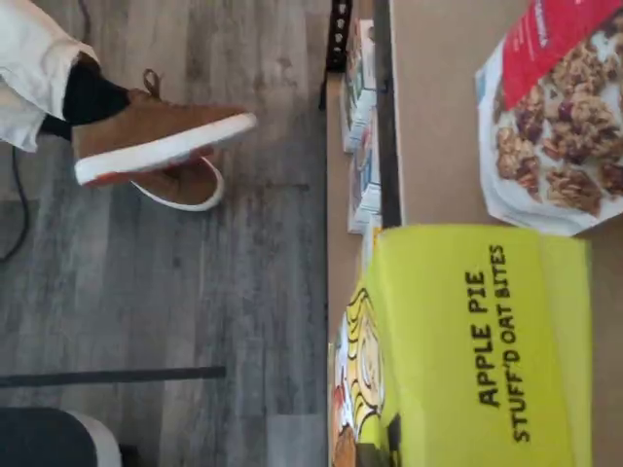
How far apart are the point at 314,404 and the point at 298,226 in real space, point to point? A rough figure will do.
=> 33 cm
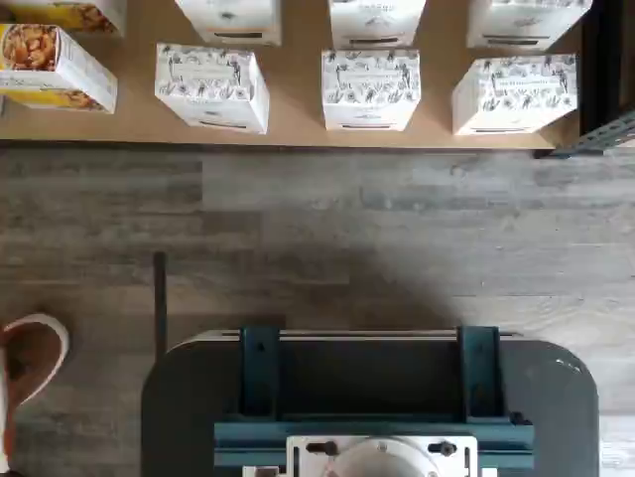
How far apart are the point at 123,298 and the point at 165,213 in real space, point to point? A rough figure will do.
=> 16 cm
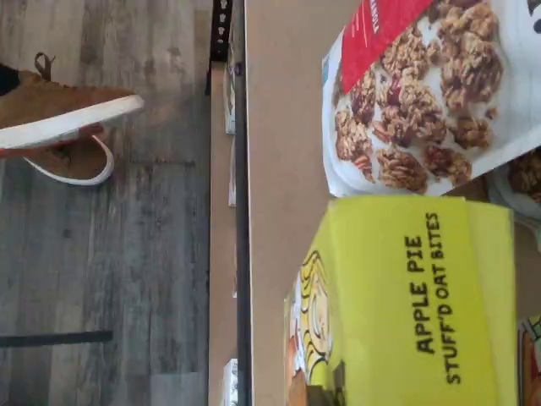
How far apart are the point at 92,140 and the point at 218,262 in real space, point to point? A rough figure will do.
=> 35 cm
